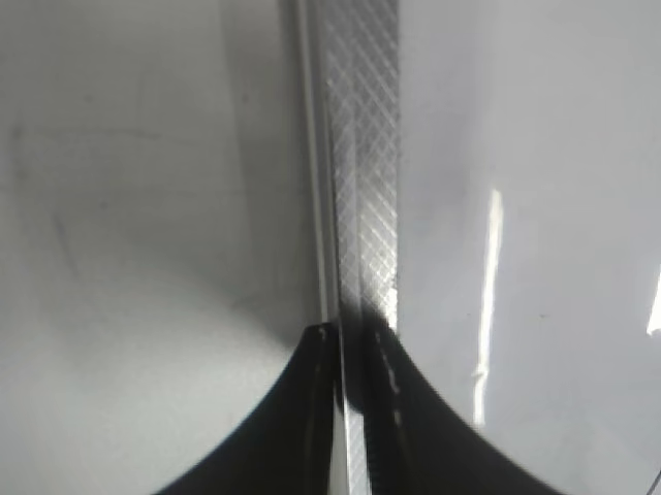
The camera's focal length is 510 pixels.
How much distance separates the camera from the point at (x=188, y=127)?
A. 2.0 inches B. 3.7 inches
-> B
From the point at (x=404, y=163), how far is the point at (x=188, y=127)?
A. 1.2 inches B. 1.9 inches C. 2.9 inches
-> B
Checking: how far is the point at (x=404, y=163) from my camera right now?
A. 4.5 inches B. 8.3 inches C. 2.4 inches
-> A
